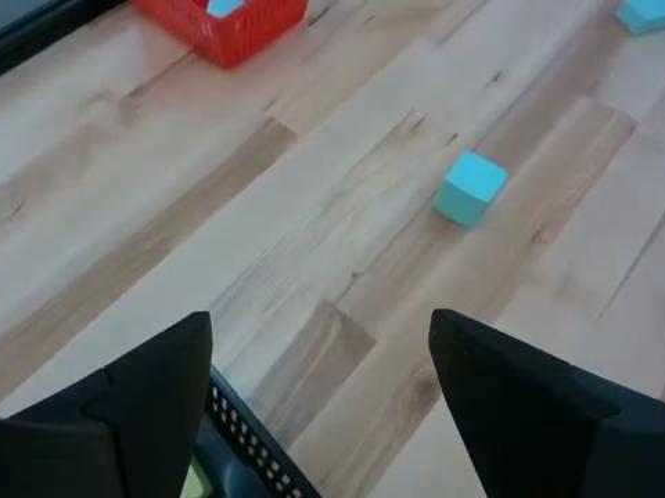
Q1. Measure the gap from the fingertips to the black bin @ 241,429.
(A) 11.4 cm
(B) 22.1 cm
A1. A

